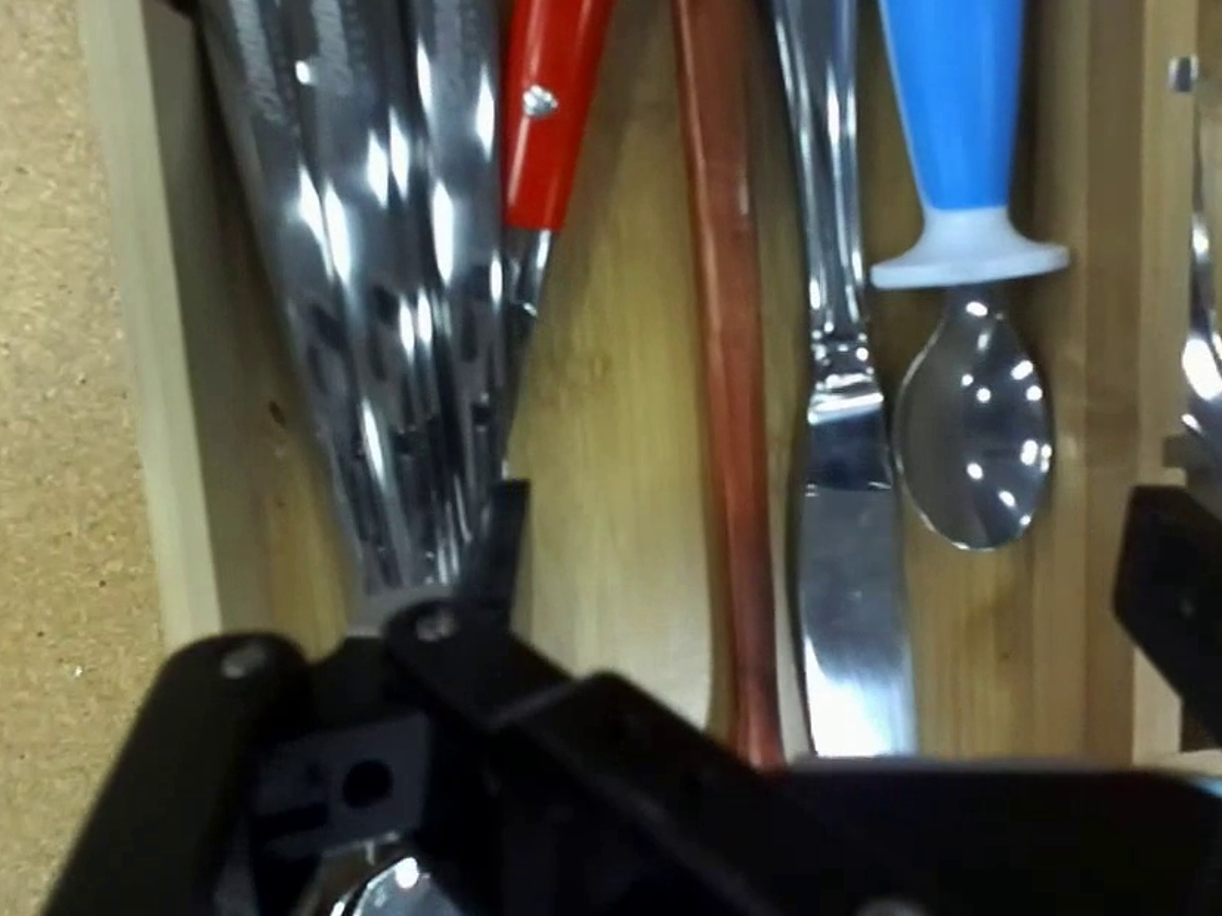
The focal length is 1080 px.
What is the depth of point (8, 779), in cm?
31.1
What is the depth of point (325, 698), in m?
0.111
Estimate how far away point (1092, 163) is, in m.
0.163
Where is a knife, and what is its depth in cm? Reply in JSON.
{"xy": [850, 684], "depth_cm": 18.0}
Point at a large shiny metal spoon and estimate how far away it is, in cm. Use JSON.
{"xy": [968, 411], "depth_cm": 17.1}
